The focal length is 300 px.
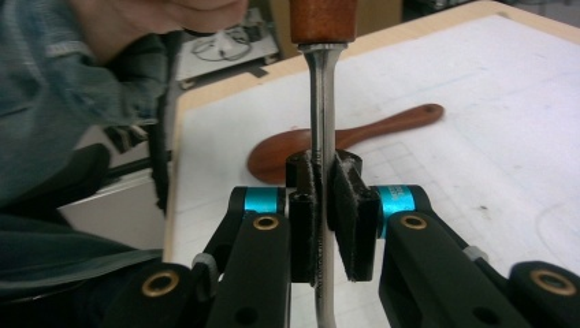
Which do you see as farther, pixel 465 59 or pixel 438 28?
pixel 438 28

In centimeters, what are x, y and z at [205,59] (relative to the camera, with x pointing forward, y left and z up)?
(200.7, 57.1, 70.3)

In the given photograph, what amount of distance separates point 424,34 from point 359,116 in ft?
0.83

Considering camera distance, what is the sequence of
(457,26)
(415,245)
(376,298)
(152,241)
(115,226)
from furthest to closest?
(115,226) → (152,241) → (457,26) → (376,298) → (415,245)

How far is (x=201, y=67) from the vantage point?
6.314 feet

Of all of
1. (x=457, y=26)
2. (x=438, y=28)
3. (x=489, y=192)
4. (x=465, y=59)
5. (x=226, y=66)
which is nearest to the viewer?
(x=489, y=192)

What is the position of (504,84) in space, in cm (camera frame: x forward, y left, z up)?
(33.6, -24.3, 9.0)

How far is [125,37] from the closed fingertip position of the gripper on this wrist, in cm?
18.5

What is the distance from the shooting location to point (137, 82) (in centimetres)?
22.6

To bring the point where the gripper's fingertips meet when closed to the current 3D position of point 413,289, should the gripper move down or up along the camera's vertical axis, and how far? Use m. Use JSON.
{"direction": "down", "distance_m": 0.018}

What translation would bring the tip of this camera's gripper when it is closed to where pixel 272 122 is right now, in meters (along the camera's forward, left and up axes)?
(0.265, 0.031, 0.058)

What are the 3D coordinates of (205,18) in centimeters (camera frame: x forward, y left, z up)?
(16.6, 4.7, 8.1)

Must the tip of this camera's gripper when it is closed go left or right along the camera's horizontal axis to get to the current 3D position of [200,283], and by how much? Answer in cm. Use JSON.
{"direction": "left", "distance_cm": 2.6}

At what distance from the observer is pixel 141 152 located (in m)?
1.57

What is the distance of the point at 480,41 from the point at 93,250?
57.6 centimetres

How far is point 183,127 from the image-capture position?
0.41m

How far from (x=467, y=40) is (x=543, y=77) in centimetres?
12.6

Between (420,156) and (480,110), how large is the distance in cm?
9.6

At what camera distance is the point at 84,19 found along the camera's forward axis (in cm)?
19.5

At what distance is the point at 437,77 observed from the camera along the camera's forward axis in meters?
0.37

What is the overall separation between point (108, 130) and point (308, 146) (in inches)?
62.60

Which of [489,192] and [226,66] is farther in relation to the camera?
[226,66]

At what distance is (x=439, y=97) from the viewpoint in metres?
0.34

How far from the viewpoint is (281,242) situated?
6.2cm

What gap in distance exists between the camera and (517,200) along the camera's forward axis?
0.23 m

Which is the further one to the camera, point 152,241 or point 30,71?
point 152,241

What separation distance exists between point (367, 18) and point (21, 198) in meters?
1.82
